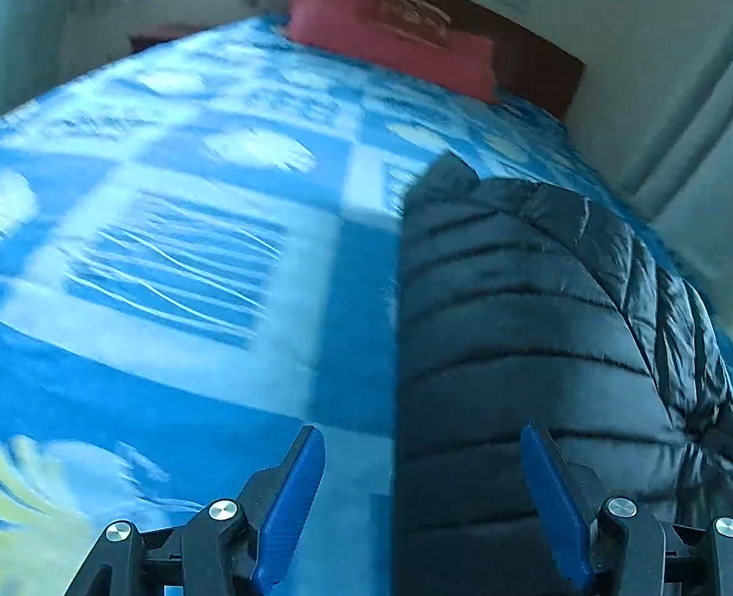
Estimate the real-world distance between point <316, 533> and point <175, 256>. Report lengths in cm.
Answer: About 22.6 centimetres.
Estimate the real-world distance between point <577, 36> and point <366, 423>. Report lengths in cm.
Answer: About 199.7 centimetres.
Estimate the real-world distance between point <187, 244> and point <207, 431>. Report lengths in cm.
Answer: About 16.4 centimetres.
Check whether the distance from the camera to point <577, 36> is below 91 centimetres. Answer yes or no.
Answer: No.
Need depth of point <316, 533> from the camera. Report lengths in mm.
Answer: About 180 millimetres.
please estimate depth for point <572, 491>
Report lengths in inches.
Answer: About 2.7 inches.
